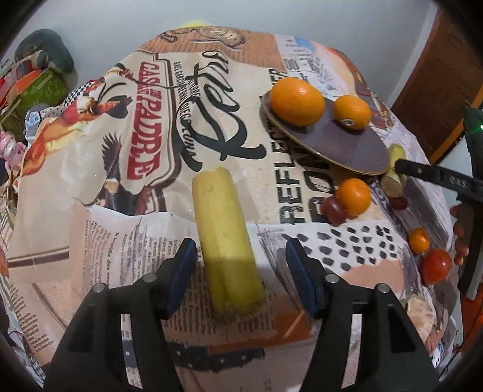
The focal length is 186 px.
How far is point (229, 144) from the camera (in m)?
0.187
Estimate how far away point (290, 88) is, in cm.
17.3
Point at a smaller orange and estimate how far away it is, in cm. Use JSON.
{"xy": [353, 196], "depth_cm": 14.7}
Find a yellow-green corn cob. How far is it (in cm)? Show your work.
Position in the image: (225, 238)
Opposite edges: (200, 247), (249, 237)
Span in pixels = sqrt((249 - 200)^2 + (247 - 237)^2) = 50 px
Real span: about 3.2 cm
Depth = focal length * real span / span in pixels = 186 * 3.2 / 50 = 11.9 cm
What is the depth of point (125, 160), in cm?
15.0
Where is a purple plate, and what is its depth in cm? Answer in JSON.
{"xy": [347, 145], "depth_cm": 21.6}
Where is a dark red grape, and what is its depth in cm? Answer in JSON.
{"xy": [332, 209], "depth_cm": 14.9}
